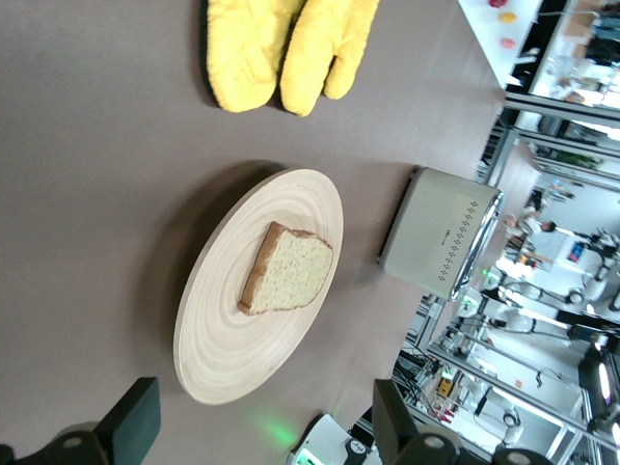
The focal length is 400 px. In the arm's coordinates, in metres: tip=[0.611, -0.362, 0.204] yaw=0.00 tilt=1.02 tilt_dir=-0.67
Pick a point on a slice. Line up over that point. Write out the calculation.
Slice: at (291, 270)
Where the gripper would land: (25, 235)
Gap right in the image ~ 0.246 m
Gap up in the image ~ -0.176 m
Image right, in the arm's axes = (cos(yaw), sin(yaw)) = (cos(0.00), sin(0.00)) = (1.000, 0.000)
Image up, in the arm's axes = (-sin(yaw), cos(yaw)) = (0.000, 1.000)
Move = gap right * image right + gap up * image up = 0.246 * (1.000, 0.000) + (-0.176) * (0.000, 1.000) = (0.246, -0.176) m
Target = tip + move = (0.611, -0.362) + (0.246, -0.176) = (0.857, -0.538) m
Distance to move = sqrt(0.246**2 + (-0.176)**2) = 0.302 m
Lined up before moving (within 0.02 m)? 0.302 >= 0.02, so no
